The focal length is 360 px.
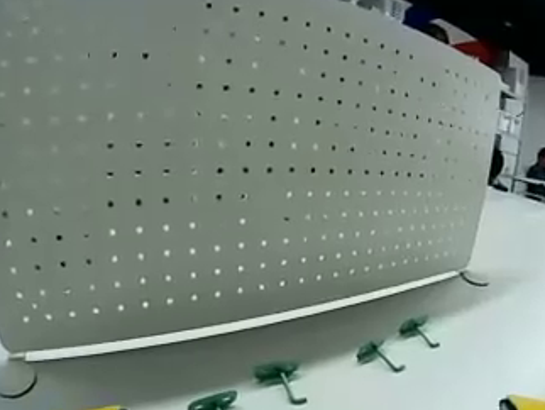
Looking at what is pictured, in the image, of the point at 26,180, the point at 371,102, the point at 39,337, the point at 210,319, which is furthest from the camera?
the point at 371,102

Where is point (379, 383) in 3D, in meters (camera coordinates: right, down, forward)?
(0.102, 0.173, 0.306)

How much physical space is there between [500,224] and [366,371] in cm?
92.9

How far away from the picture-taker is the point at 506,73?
382.1 cm

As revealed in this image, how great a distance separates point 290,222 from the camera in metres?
0.388

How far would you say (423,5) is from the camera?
337.7cm

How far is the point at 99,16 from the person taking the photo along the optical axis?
0.816ft

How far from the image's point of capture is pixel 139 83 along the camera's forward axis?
0.283 m

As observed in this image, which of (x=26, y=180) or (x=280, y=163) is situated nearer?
(x=26, y=180)

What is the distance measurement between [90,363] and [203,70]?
30.1 centimetres

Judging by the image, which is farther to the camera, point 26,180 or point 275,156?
point 275,156

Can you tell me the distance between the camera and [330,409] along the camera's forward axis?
27.3cm

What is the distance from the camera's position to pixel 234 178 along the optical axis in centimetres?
34.6

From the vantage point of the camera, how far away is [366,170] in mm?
417

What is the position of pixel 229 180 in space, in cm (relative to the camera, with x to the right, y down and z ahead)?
(-4.2, -2.4, 34.4)

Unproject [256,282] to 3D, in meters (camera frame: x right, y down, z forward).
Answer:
(-0.018, 0.084, 0.386)

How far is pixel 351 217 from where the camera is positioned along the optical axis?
1.394 ft

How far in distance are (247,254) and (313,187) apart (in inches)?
4.02

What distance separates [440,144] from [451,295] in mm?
233

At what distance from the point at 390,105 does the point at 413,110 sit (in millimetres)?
43

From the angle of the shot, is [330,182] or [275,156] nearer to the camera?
[275,156]

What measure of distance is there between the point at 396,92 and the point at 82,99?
1.139ft

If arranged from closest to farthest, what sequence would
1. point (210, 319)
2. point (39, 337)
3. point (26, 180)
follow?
point (26, 180), point (39, 337), point (210, 319)
